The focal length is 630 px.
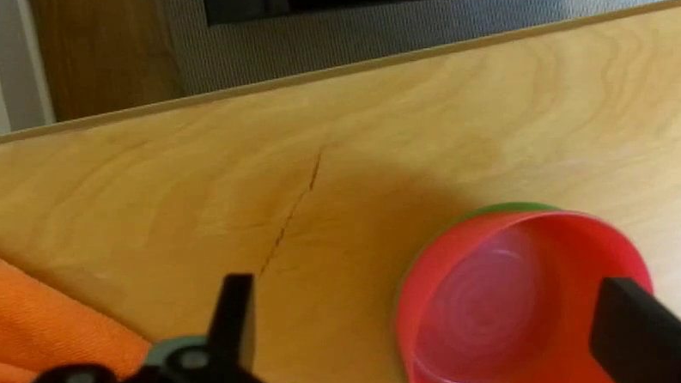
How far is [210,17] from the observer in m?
0.977

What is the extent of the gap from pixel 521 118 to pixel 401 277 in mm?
104

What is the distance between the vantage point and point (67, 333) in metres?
0.301

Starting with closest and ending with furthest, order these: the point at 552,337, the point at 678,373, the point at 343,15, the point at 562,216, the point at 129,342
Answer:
the point at 678,373 → the point at 562,216 → the point at 129,342 → the point at 552,337 → the point at 343,15

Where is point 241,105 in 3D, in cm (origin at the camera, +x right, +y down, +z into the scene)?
(-5.1, -4.4, 32.3)

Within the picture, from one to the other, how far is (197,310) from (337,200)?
0.308 feet

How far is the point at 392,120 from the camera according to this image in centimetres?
33.2

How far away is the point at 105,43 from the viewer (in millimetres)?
1087

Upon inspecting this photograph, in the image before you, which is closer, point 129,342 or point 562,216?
point 562,216

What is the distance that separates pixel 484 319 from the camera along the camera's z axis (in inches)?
13.01

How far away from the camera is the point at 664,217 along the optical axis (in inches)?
13.77

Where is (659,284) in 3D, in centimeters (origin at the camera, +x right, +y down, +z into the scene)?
(17.2, 5.1, 35.1)

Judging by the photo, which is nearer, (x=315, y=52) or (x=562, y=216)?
(x=562, y=216)

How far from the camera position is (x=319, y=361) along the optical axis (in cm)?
33.1

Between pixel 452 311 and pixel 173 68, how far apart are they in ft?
2.923

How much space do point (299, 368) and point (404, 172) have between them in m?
0.118

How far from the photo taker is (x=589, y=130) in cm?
34.4

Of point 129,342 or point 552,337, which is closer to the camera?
point 129,342

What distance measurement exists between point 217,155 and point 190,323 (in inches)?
3.51

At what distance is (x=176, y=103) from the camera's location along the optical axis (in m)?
0.326

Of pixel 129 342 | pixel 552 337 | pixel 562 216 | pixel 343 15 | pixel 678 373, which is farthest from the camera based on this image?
pixel 343 15

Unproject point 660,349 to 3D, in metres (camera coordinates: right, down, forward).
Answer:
(0.066, 0.033, 0.132)

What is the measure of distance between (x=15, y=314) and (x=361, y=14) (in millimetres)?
925
